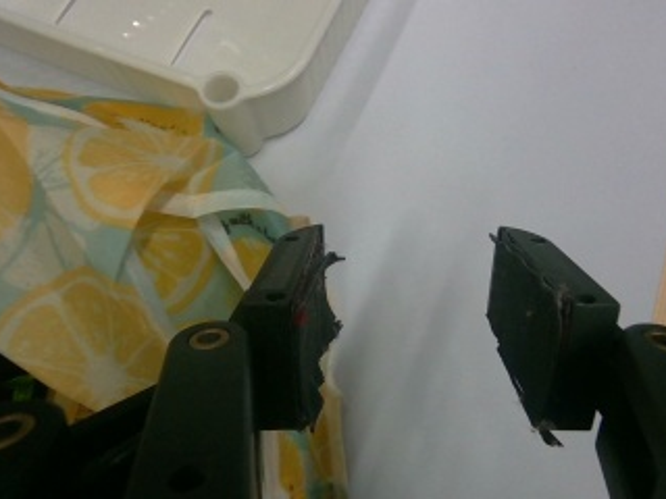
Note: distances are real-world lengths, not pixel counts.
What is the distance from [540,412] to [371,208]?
12.4 centimetres

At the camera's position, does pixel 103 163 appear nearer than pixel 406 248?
Yes

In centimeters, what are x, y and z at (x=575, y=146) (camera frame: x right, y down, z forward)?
(10.8, -4.6, 19.3)

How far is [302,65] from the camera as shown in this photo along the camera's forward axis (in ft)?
0.555

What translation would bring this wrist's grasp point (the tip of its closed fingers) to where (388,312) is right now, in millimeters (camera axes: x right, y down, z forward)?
(3, 18, 65)

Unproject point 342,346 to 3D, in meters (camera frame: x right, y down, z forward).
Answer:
(0.004, 0.037, 0.175)

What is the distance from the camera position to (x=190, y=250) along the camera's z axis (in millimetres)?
141

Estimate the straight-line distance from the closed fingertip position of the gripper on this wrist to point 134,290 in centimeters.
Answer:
6.7

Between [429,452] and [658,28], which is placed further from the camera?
[658,28]

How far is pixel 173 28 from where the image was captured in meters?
0.220

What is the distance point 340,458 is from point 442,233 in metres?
0.095

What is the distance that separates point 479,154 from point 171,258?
5.26 inches

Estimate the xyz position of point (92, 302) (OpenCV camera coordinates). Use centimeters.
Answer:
(-5.8, 1.3, 11.5)

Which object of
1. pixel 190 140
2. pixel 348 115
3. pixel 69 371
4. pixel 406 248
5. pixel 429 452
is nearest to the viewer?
pixel 69 371

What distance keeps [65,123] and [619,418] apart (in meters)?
0.143

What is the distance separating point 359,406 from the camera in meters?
0.168

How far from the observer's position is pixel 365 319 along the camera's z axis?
0.582 ft

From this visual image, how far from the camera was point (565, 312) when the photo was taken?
0.233 feet

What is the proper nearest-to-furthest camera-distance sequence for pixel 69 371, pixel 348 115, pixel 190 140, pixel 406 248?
1. pixel 69 371
2. pixel 190 140
3. pixel 406 248
4. pixel 348 115

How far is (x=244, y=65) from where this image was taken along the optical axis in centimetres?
21.2

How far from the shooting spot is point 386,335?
175 millimetres

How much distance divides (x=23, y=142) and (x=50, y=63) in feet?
0.396

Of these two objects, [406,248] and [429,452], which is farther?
[406,248]

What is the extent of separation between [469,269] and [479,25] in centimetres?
12.4

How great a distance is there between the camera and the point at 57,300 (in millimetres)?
116

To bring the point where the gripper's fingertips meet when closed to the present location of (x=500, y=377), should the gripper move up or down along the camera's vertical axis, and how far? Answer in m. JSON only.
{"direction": "down", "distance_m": 0.041}

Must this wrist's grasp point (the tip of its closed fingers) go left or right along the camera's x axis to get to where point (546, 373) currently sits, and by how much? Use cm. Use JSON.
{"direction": "right", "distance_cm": 1.8}
